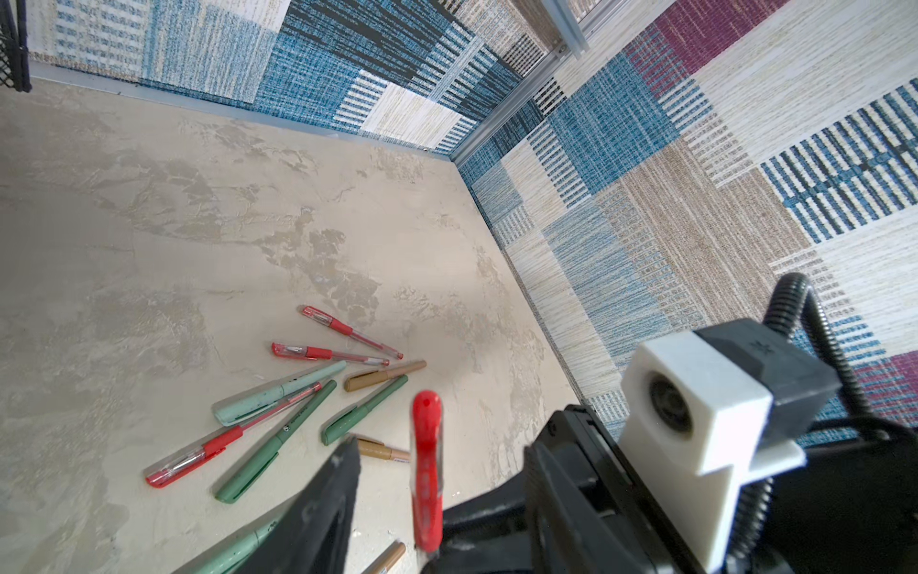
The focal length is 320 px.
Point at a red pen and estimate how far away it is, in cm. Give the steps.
Pixel: (311, 312)
Edges: (303, 308), (403, 358)
Size in pixels = √((403 − 303)² + (358 − 308)²) = 112 px
Actual size ≈ 14.9 cm
Depth = focal length × actual size ÷ size in pixels = 320 × 14.9 ÷ 112 = 42.6 cm
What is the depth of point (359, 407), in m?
0.378
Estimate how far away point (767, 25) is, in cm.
55.7
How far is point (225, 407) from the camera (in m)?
0.286
